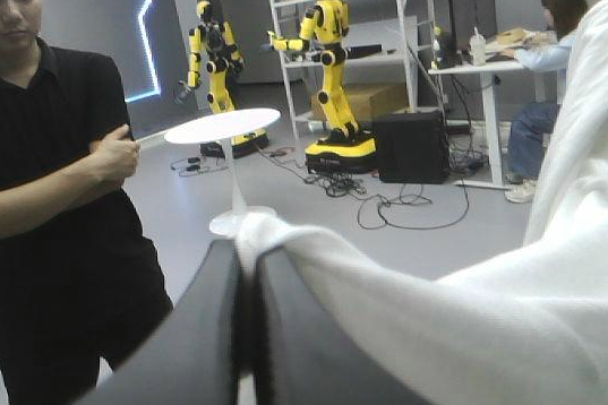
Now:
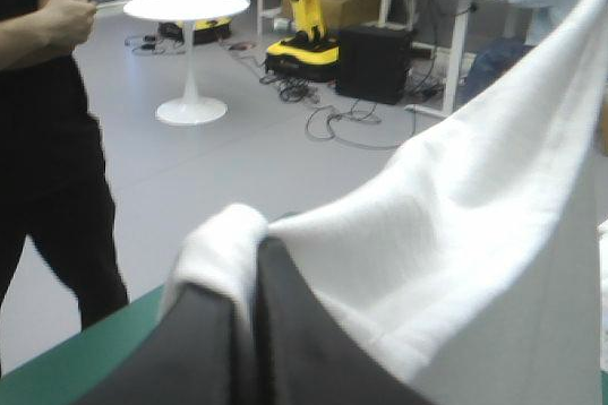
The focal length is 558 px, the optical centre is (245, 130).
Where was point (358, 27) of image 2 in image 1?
[390, 116]
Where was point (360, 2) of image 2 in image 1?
[387, 93]
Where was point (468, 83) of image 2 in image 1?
[511, 150]
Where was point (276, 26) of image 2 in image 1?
[312, 128]
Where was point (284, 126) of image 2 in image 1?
[335, 223]
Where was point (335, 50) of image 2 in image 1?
[372, 141]
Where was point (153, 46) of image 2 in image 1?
[198, 167]
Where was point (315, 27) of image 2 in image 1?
[348, 123]
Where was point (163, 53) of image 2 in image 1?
[208, 171]
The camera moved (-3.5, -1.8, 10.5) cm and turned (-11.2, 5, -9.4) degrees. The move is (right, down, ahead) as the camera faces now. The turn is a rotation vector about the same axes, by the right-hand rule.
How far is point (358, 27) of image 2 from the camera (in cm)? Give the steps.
In image 1: (390, 116)
Lens distortion: small
With the camera's turn undone = (390, 116) rotated by (11.2, -5, 9.4) degrees = (351, 27)
Parallax in x = 351 - 358 = -7 px, too small to triangulate
Depth by eye ≈ 351.0 cm
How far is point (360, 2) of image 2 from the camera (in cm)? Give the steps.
In image 1: (387, 93)
Lens distortion: small
With the camera's turn undone = (387, 93) rotated by (11.2, -5, 9.4) degrees = (353, 3)
Parallax in x = 353 - 360 = -7 px, too small to triangulate
Depth by eye ≈ 395.4 cm
